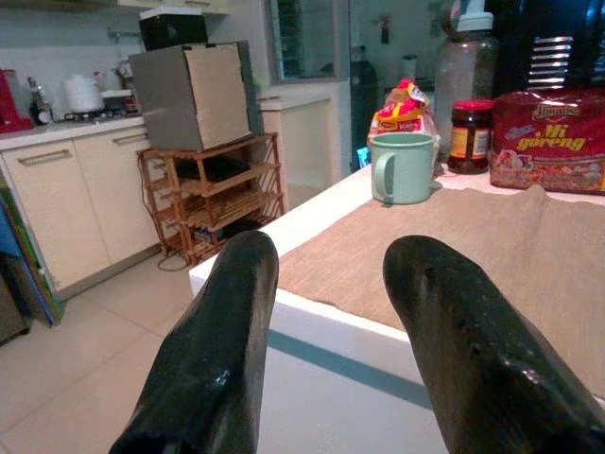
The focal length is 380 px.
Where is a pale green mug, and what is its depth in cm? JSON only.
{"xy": [402, 155], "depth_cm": 45.6}
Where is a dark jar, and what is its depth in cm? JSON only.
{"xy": [471, 115], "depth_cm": 54.5}
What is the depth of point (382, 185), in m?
0.468
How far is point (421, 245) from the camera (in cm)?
8.9
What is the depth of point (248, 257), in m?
0.083
